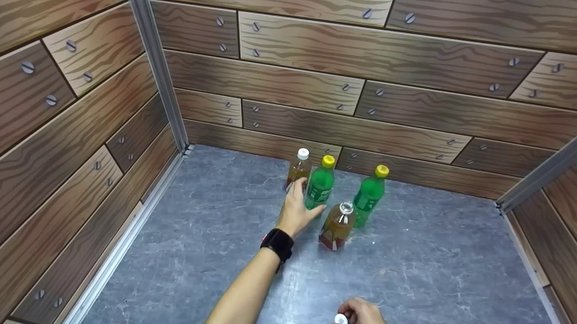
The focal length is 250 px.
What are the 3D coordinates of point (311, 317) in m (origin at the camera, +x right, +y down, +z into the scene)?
(0.077, 0.382, 0.580)

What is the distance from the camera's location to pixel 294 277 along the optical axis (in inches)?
25.19

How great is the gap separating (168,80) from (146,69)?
7.2 cm

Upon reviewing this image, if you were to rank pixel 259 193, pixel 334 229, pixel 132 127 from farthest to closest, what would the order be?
pixel 259 193, pixel 132 127, pixel 334 229

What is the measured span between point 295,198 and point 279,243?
11.8 centimetres

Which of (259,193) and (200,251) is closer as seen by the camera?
(200,251)

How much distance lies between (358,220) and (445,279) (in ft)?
0.862

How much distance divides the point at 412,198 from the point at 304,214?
46.1 cm

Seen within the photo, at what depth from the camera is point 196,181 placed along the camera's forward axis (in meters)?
0.834

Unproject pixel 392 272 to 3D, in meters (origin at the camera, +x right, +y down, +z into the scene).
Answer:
(0.306, 0.316, 0.664)

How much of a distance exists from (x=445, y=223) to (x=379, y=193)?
326 mm

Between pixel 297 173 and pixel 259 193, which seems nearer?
pixel 297 173

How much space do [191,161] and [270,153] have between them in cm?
29.3

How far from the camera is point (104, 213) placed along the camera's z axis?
65.5 cm

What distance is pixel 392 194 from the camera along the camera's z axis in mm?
847

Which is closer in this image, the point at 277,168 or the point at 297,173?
the point at 297,173

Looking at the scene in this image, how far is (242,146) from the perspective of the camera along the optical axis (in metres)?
0.917

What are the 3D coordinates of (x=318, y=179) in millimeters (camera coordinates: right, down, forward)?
(105, 60, 654)

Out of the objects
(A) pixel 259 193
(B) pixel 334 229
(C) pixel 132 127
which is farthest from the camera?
(A) pixel 259 193

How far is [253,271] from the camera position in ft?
1.627

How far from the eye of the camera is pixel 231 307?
44.2 cm

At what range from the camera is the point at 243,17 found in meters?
0.609

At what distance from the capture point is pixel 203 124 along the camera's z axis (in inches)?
34.43
